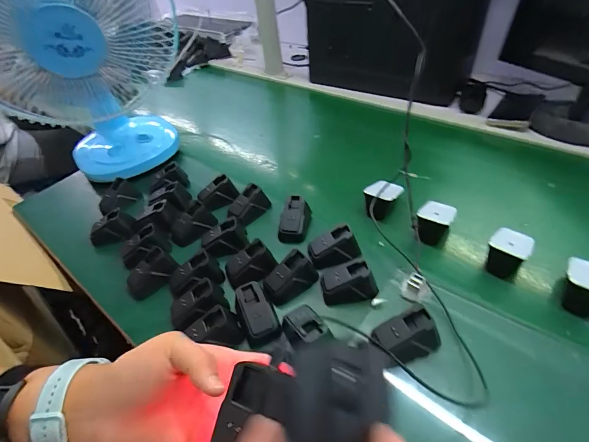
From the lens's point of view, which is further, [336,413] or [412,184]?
[412,184]

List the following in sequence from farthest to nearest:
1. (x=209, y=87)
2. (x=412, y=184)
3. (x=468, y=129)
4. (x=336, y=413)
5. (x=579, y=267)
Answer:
(x=209, y=87) → (x=468, y=129) → (x=412, y=184) → (x=579, y=267) → (x=336, y=413)

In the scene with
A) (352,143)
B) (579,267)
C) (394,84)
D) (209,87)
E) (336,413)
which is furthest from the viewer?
(209,87)

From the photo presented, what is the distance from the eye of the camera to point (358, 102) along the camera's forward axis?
85.0 centimetres

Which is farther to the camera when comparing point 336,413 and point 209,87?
point 209,87

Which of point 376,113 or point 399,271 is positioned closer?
point 399,271

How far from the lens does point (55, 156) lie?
129.6cm

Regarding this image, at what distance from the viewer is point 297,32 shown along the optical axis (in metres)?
1.125

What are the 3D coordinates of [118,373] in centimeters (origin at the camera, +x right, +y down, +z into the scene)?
(-13.5, 11.7, 26.3)

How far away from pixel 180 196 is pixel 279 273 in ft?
0.852

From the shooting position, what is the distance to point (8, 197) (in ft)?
2.383

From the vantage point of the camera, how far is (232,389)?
23.8 cm

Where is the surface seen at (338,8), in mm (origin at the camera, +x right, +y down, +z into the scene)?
(96, -468, 754)

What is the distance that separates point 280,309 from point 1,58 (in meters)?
1.220

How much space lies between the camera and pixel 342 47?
2.668 ft

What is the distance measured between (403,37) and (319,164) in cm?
37.8

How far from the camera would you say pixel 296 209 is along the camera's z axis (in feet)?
1.684

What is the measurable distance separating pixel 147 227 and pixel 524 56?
818mm

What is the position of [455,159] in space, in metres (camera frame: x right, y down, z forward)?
(0.297, -0.114, 0.631)

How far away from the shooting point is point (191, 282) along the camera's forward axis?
0.450 metres

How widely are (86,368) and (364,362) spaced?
0.233m

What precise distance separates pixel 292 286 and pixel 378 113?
566 mm

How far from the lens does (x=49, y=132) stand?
4.294 feet
